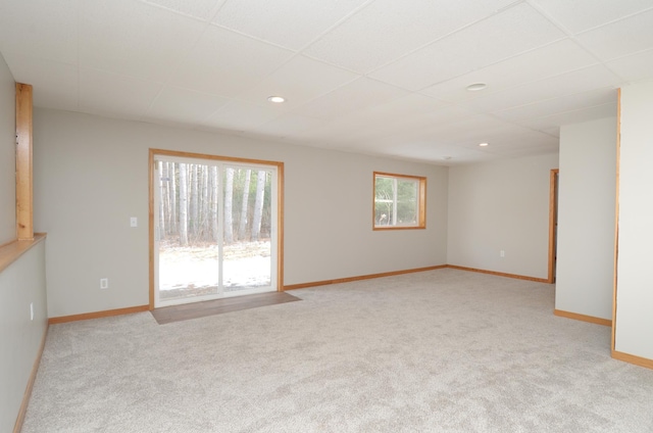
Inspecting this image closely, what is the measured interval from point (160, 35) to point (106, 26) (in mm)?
278

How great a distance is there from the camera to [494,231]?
6.91 m

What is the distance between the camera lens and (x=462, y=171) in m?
7.48

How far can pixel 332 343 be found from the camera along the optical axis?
3.23 m

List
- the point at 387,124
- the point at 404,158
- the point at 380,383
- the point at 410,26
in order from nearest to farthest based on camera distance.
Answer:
1. the point at 410,26
2. the point at 380,383
3. the point at 387,124
4. the point at 404,158

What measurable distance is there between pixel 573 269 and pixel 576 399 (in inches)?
87.6

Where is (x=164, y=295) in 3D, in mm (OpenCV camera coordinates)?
(-2078, 1016, 4562)

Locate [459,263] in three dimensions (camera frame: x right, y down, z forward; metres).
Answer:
(2.84, 1.01, 7.56)

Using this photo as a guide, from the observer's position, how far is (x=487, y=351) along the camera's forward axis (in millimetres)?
3057

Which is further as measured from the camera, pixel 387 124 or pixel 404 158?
pixel 404 158

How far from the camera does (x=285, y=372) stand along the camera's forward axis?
2.65 metres

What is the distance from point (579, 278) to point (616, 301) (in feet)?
3.73

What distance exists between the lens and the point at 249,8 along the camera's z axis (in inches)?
72.7

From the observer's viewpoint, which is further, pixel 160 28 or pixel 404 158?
pixel 404 158

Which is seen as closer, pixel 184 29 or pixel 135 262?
pixel 184 29

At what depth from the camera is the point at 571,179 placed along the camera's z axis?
4.03 meters

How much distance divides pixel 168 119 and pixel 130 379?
278 cm

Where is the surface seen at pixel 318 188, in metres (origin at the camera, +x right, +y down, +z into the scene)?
(-0.12, -0.45, 5.75)

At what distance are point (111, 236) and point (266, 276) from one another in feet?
7.07

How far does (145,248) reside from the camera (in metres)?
4.30

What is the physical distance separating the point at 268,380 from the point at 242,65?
7.40ft

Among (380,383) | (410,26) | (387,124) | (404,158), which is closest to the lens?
(410,26)

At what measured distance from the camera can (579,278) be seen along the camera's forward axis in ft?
13.2
